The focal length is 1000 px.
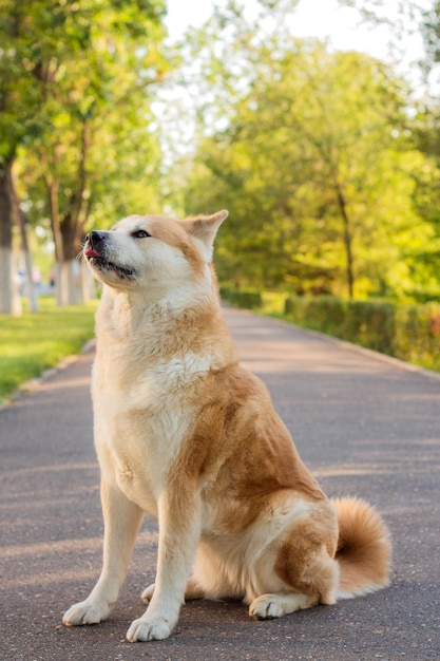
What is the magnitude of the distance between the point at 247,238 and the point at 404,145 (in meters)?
24.9

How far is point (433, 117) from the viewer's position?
2402cm

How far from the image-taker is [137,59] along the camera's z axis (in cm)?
3694

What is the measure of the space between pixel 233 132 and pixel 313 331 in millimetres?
9635

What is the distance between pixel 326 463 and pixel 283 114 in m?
29.2

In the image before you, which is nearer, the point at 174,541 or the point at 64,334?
the point at 174,541

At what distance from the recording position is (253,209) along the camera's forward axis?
50.1 metres

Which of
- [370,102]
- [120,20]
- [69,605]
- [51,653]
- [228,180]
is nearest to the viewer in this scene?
[51,653]

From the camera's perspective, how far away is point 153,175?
54625 mm

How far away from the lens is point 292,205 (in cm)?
4566

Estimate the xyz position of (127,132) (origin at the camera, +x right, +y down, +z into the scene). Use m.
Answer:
(-4.03, -8.58, 43.34)

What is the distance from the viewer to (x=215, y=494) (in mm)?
4207

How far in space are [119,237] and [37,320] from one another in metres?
28.8

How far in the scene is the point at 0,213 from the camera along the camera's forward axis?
108 ft

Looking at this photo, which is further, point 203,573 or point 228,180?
point 228,180

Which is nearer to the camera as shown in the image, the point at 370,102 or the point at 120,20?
the point at 120,20

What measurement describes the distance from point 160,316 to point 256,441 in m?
0.67

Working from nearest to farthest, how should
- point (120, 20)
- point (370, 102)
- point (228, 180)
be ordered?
point (120, 20)
point (370, 102)
point (228, 180)

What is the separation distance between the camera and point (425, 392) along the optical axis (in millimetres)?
14688

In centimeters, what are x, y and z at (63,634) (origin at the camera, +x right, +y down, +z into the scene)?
(-67, 131, 430)

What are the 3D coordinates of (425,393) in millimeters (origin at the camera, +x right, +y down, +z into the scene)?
(2994, 914, 14547)

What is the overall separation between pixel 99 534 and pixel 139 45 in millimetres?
31794

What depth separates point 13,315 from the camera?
3362 centimetres
